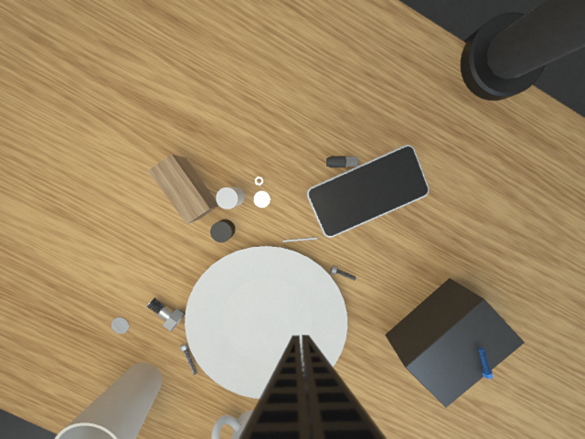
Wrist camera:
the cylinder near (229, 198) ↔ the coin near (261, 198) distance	5.4 centimetres
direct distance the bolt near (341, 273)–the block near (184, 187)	21.8 centimetres
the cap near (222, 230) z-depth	32.9 centimetres
